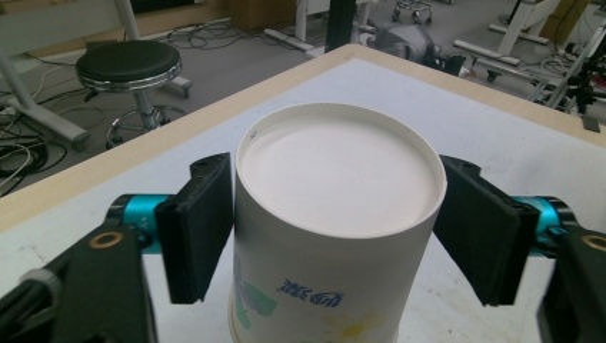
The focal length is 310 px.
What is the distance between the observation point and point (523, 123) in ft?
1.454

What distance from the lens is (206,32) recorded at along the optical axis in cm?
231.7

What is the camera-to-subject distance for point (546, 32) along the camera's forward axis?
265.4 cm

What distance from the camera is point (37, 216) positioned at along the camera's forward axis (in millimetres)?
271

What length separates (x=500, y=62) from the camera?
2.257m

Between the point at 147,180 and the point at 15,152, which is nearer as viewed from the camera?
the point at 147,180

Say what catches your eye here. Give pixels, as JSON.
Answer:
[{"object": "topmost cup", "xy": [336, 215]}]

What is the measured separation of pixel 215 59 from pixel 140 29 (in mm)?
672

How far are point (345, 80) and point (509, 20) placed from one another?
3.428m

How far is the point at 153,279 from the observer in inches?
9.29

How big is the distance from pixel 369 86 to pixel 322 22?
2280 millimetres

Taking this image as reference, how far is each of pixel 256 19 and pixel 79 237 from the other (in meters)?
2.349

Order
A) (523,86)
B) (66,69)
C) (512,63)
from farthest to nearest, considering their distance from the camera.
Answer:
(512,63), (523,86), (66,69)

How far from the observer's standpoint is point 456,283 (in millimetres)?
249

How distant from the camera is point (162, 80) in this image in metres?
0.972

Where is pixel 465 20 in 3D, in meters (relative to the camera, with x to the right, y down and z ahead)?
(1.607, -1.470, 3.026)

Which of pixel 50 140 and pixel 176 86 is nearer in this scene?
pixel 50 140

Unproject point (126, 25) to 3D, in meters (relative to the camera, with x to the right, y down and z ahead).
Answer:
(-0.851, -0.703, 1.489)
